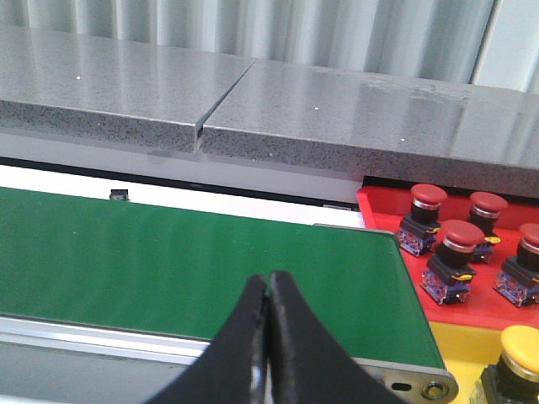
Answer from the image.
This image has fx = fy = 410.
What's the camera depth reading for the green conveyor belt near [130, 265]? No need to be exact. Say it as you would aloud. thirty centimetres
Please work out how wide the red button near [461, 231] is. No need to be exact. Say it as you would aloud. three centimetres
